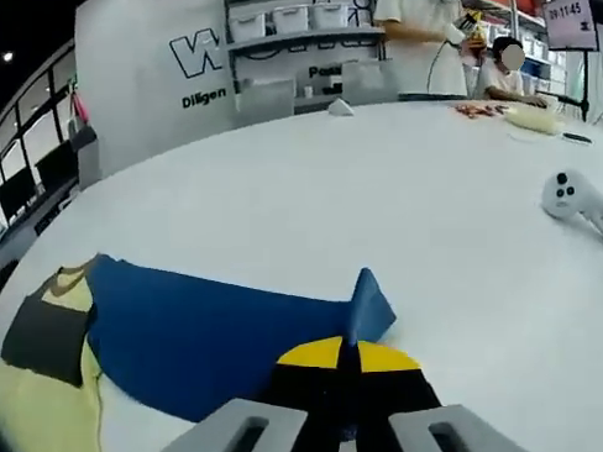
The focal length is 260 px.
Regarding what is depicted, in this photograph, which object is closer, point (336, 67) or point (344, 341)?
point (344, 341)

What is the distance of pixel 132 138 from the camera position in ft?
7.12

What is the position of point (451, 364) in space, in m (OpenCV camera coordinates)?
(0.084, 0.083, 0.118)

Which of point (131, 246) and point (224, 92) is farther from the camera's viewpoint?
point (224, 92)

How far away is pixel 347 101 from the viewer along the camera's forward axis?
5.806 ft

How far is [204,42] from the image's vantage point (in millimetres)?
1933

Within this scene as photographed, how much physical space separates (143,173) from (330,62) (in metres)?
2.27

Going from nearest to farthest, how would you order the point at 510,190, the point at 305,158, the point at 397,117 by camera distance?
1. the point at 510,190
2. the point at 305,158
3. the point at 397,117

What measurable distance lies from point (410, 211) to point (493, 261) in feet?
0.35

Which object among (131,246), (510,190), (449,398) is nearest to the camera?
(449,398)

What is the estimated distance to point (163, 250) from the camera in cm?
28.9

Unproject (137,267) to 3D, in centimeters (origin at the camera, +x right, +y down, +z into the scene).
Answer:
(-19.8, 4.9, 26.6)

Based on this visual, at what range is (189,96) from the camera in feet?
7.13

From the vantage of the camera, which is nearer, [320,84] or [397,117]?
[397,117]

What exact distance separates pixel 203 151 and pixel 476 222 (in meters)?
0.71

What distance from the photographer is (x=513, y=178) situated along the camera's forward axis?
0.28m

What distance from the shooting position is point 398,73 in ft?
3.20

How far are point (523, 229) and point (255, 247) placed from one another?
10.79 inches

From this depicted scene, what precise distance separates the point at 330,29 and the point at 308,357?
2125mm

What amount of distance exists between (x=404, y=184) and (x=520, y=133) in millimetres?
461

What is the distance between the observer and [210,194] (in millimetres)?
402

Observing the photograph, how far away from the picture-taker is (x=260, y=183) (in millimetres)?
397

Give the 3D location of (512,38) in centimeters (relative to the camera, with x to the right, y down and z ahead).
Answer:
(135.9, -130.6, 97.7)
